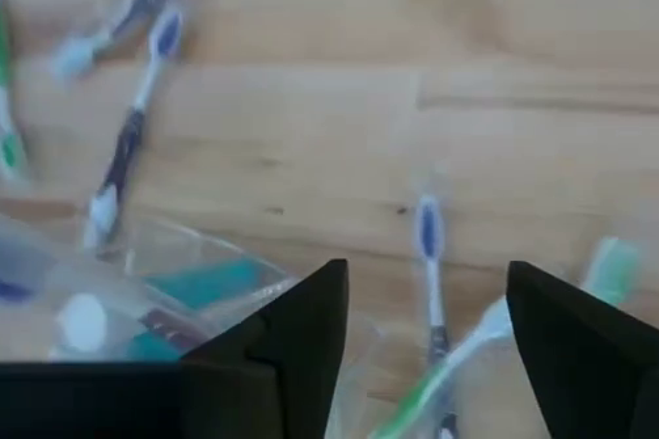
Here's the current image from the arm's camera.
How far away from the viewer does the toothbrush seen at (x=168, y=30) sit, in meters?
~0.243 m
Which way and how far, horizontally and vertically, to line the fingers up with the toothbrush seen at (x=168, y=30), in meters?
Left 0.137 m; up 0.064 m
